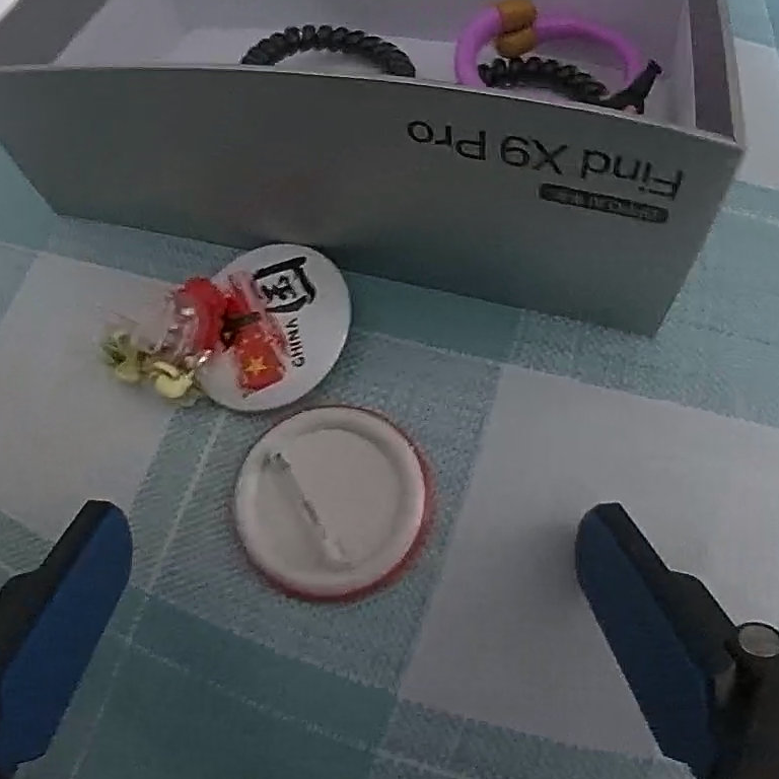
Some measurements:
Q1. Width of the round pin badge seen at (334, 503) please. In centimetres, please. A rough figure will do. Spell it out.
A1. Four centimetres.

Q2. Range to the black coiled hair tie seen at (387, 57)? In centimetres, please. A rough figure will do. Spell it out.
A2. Eighteen centimetres.

